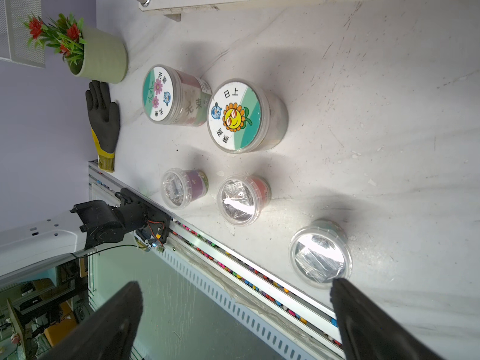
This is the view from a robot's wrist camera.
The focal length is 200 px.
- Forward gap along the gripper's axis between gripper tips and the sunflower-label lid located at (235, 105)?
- 19 cm
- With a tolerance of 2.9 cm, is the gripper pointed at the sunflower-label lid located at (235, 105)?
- Nope
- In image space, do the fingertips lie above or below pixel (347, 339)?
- Above
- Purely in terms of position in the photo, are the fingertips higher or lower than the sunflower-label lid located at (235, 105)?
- Lower
